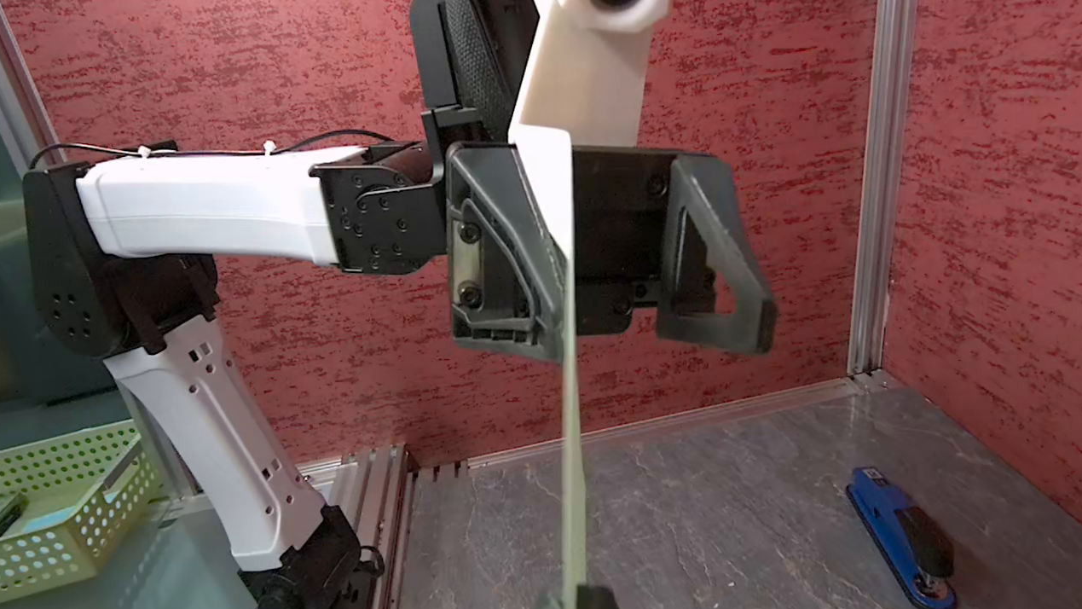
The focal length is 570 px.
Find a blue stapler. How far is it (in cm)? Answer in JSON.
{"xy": [906, 539], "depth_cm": 54.5}
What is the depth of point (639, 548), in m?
0.627
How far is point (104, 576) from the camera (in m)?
0.678
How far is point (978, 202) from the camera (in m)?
0.670
